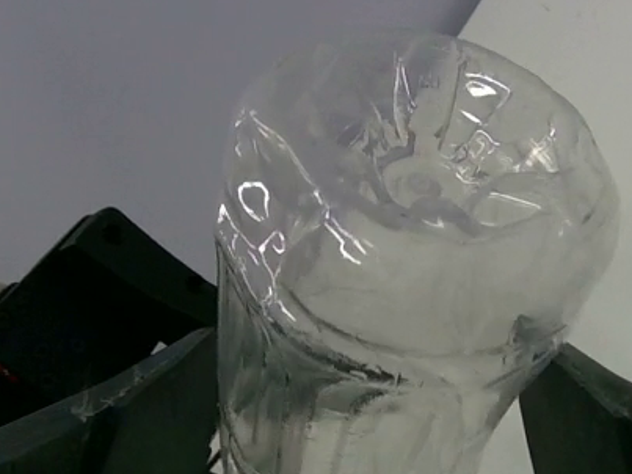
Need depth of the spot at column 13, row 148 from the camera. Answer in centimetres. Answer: 68.8 cm
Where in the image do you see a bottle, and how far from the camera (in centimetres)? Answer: column 410, row 266, 12.2 cm
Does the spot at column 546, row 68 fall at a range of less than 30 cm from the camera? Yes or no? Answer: no
